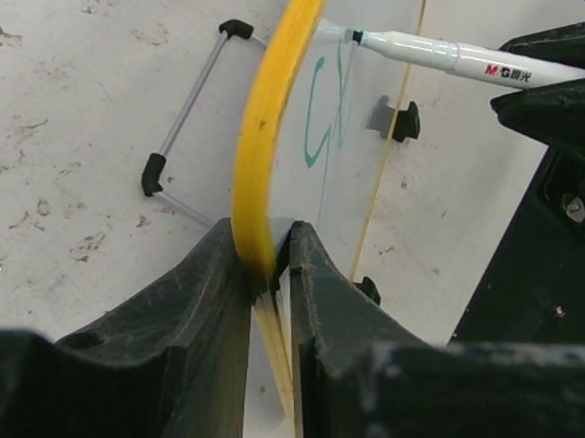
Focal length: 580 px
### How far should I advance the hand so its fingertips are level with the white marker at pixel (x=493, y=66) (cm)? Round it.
5 cm

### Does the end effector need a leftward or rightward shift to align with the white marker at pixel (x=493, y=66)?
right

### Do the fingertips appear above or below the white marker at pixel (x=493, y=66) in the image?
below

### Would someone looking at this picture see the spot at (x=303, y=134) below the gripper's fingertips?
no

